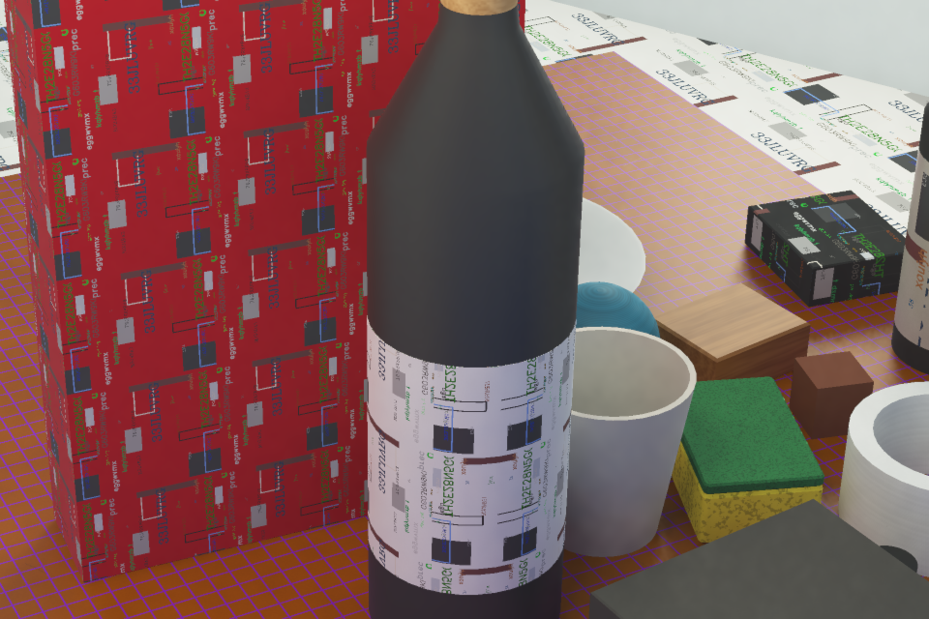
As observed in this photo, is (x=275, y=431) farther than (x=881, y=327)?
No

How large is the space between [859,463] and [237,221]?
31.7 centimetres

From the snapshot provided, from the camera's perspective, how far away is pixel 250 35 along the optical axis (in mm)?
871

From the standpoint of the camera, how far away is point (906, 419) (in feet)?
3.41

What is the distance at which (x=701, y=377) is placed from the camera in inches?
43.79

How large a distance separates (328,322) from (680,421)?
168mm

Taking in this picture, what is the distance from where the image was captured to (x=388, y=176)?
0.82m

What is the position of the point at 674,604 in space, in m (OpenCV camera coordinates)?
(0.089, 0.126, 0.892)

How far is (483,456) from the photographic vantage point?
34.19 inches

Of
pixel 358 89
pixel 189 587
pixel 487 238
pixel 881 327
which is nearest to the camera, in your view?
pixel 487 238

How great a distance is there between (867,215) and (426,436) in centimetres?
47.0

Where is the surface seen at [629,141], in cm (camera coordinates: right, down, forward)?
(10.9, -11.1, 138.9)

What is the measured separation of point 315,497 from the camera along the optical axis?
100.1cm

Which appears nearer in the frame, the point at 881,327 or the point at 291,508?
the point at 291,508

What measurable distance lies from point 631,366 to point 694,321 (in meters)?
0.13

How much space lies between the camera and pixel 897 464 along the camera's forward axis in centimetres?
98.2

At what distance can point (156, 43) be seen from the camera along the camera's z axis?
0.86m
